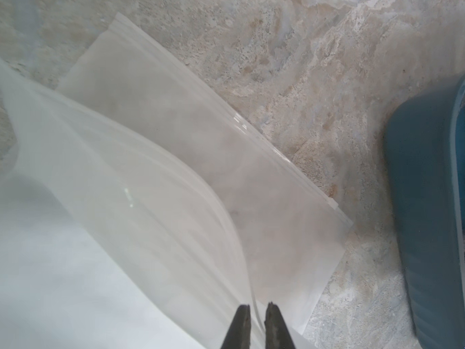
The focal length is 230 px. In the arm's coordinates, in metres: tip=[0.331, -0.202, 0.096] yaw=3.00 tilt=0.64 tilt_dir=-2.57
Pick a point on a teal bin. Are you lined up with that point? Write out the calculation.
Teal bin: pixel (426, 138)
Going straight down, the gripper lands at: (206, 251)
Error right in the image ~ 0.173 m
Error up in the image ~ 0.078 m
Image right, in the arm's axes = (cos(yaw), sin(yaw)) = (cos(3.00), sin(3.00)) = (-0.990, 0.141)
Image up, in the arm's axes = (-sin(yaw), cos(yaw)) = (-0.141, -0.990)
Move = error right * image right + error up * image up = 0.173 * (-0.990, 0.141) + 0.078 * (-0.141, -0.990) = (-0.182, -0.053) m
Target = tip + move = (0.331, -0.202) + (-0.182, -0.053) = (0.149, -0.255) m
Length of the move = sqrt((-0.182)**2 + (-0.053)**2) = 0.190 m
Lined up (within 0.02 m)? 0.190 >= 0.02, so no
